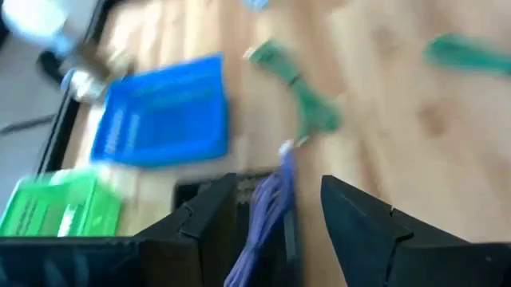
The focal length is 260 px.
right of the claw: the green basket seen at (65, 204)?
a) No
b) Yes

a

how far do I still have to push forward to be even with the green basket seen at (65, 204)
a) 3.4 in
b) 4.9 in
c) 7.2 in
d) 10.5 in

c

